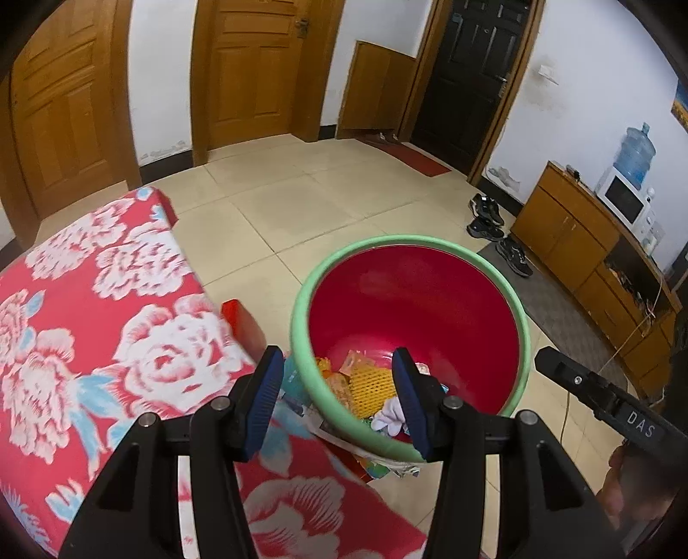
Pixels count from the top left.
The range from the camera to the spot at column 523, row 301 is 107.1 cm.
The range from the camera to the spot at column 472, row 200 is 156.7 cm.
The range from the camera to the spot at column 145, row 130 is 97.2 cm.
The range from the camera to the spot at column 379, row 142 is 209.8 cm.
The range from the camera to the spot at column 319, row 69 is 140.8 cm.
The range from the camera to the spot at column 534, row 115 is 123.7 cm.
